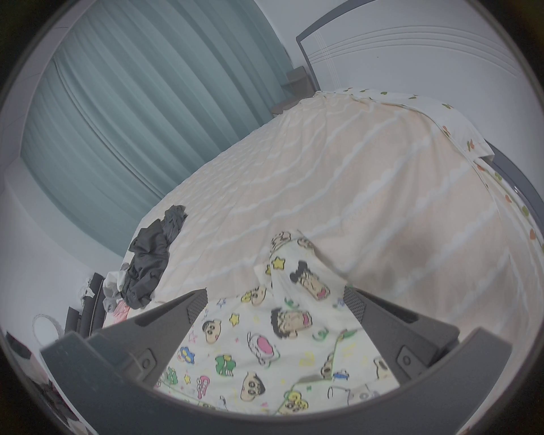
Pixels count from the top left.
**Question:** Where along the depth axis is the surface at x=276, y=172, counting from the camera? No need to be exact. Write numbers in words.
**Answer:** Forty-one centimetres.

**Question:** From the viewpoint of this shot, is the surface at x=232, y=86 under 50 centimetres away?
**Answer:** No.

**Question:** In this picture, how far from the camera is the surface at x=205, y=243? No need to be exact. Write numbers in words.
**Answer:** Thirty-nine centimetres.

**Question:** The surface at x=205, y=243 to the surface at x=298, y=134, how far? No need to be exact. Write numbers in words.
**Answer:** Forty-three centimetres.

